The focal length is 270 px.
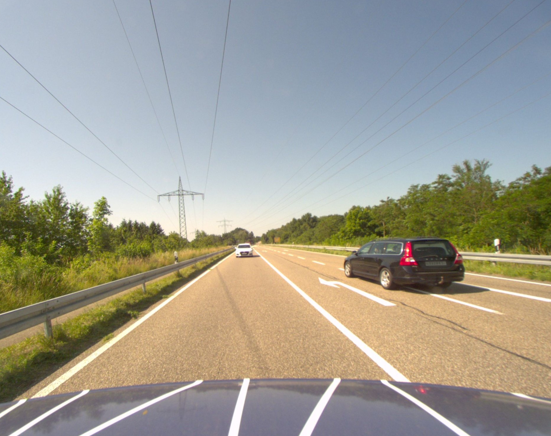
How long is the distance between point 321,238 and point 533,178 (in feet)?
128

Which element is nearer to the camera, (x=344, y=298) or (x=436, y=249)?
(x=436, y=249)

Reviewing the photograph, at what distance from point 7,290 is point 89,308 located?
187 inches

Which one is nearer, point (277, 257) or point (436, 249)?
point (436, 249)

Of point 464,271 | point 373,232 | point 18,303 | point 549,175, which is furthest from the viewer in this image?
point 373,232

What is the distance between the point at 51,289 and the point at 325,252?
2733cm

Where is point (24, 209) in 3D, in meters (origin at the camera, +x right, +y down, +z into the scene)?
(-18.80, -0.63, 18.23)

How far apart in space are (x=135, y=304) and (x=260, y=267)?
10983mm

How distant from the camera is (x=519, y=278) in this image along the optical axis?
9.84 metres

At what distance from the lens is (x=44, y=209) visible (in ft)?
67.9

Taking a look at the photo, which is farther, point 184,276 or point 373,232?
point 373,232

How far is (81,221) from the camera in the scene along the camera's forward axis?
20.7 m

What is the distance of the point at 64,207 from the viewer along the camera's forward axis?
21.4 meters

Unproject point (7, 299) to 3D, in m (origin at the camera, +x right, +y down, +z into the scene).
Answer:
(-7.29, 2.19, 6.33)

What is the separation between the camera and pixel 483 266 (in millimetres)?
6031

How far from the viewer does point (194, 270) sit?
49.0 ft

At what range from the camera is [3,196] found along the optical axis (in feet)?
56.7

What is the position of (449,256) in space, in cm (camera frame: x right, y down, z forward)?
(373, 87, 623)

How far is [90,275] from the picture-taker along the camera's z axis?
34.5ft

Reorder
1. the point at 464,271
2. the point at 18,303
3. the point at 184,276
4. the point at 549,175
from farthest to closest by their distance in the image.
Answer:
the point at 549,175
the point at 184,276
the point at 18,303
the point at 464,271

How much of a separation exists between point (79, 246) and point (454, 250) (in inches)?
952

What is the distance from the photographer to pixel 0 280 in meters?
7.21

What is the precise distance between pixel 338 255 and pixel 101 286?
67.8ft
